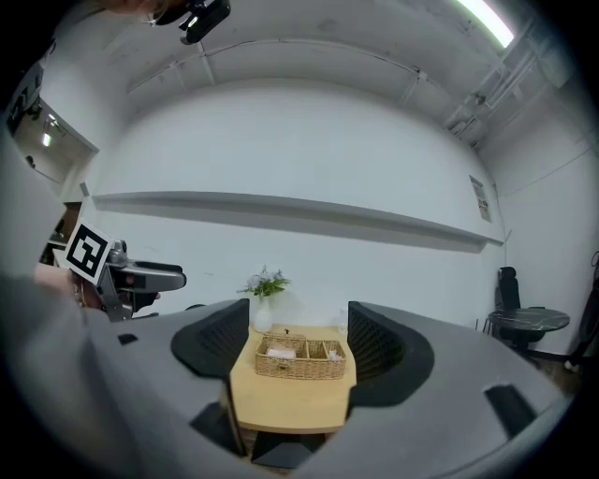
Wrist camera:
[request] Any box in view?
[reply] yep
